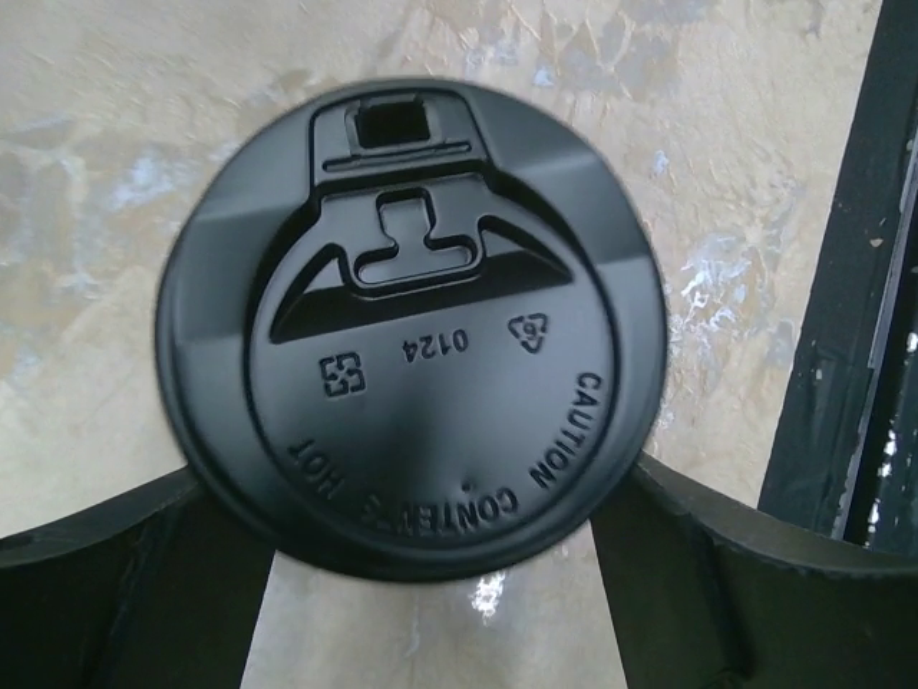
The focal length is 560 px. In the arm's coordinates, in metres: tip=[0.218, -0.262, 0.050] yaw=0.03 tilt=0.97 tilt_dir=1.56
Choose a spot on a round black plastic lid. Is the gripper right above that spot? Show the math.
Round black plastic lid: at (412, 315)
Where the gripper would land: (437, 441)
Offset right in the image ≈ -0.006 m
Offset up in the image ≈ 0.021 m
Image right, in the arm's axes = (cos(yaw), sin(yaw)) = (cos(0.03), sin(0.03)) = (1.000, 0.030)
Image up, in the arm's axes = (-sin(yaw), cos(yaw)) = (-0.030, 1.000)
Move = offset right × image right + offset up × image up = -0.006 × (1.000, 0.030) + 0.021 × (-0.030, 1.000) = (-0.007, 0.021) m
Goal = tip + move = (0.218, -0.262) + (-0.007, 0.021) = (0.211, -0.241) m
Distance to move = √((-0.007)² + 0.021²) = 0.022 m
Lined up (within 0.02 m)? 0.022 ≥ 0.02, so no
